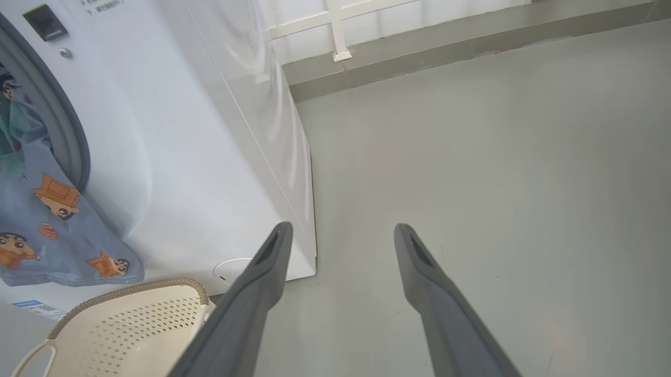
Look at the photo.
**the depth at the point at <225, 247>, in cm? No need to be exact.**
36 cm

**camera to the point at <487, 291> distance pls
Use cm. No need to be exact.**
38 cm

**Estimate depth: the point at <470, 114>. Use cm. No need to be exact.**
65 cm

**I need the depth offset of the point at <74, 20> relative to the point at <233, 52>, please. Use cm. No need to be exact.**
-12 cm

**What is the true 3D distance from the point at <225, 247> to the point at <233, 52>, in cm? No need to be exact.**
25 cm

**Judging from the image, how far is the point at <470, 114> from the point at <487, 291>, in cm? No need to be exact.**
45 cm

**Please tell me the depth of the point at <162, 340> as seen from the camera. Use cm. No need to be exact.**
45 cm

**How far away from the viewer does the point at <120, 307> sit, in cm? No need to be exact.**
40 cm

